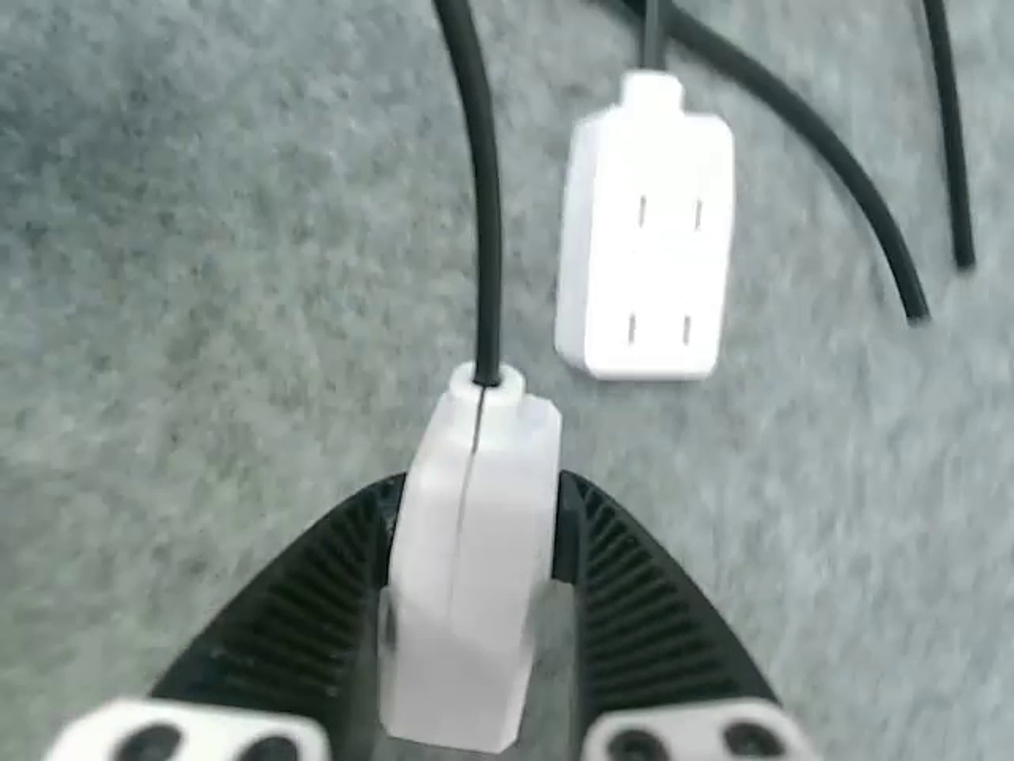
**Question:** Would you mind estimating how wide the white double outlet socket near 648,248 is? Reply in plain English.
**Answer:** For the white double outlet socket near 648,248, the width is 34 mm.

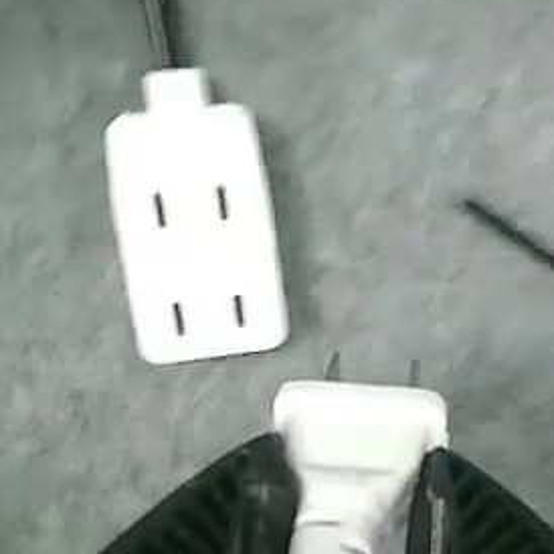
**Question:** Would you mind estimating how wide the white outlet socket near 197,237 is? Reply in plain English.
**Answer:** For the white outlet socket near 197,237, the width is 30 mm.

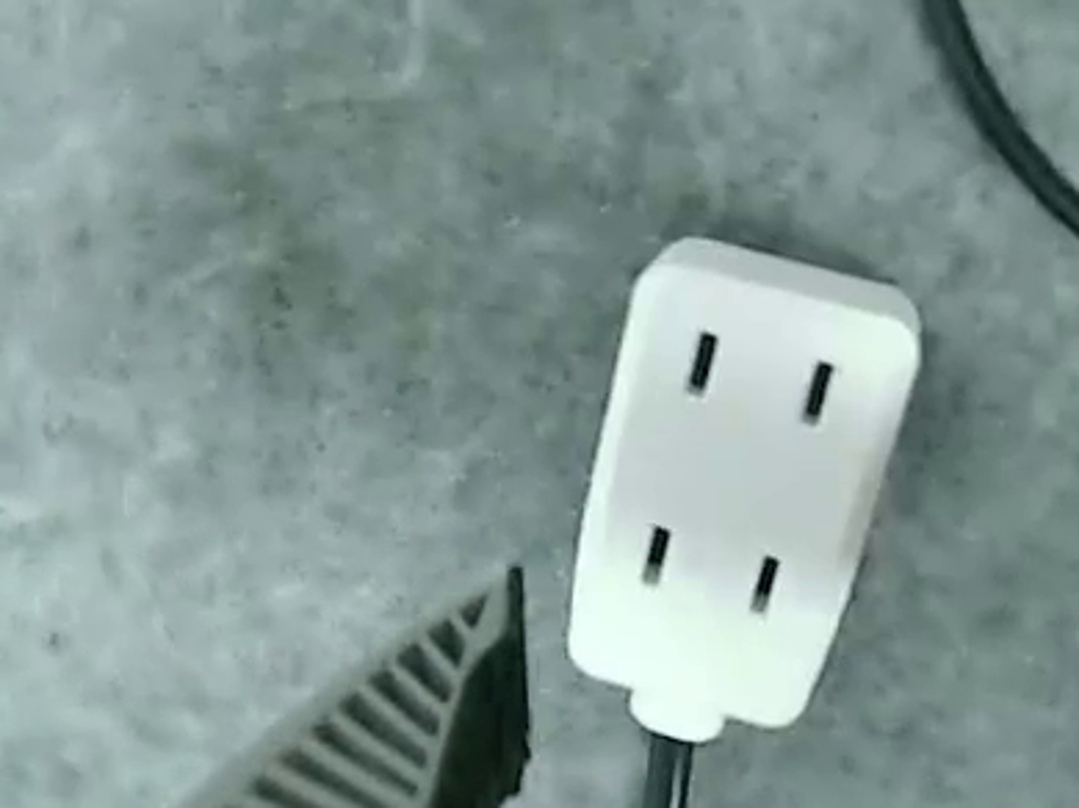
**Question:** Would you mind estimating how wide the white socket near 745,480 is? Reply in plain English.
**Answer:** For the white socket near 745,480, the width is 31 mm.

